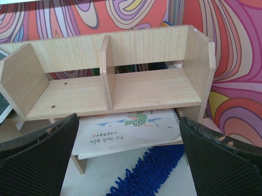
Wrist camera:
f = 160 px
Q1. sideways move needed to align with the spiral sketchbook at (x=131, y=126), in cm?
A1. right by 0.2

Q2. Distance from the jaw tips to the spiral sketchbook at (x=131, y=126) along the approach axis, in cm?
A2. 14.1

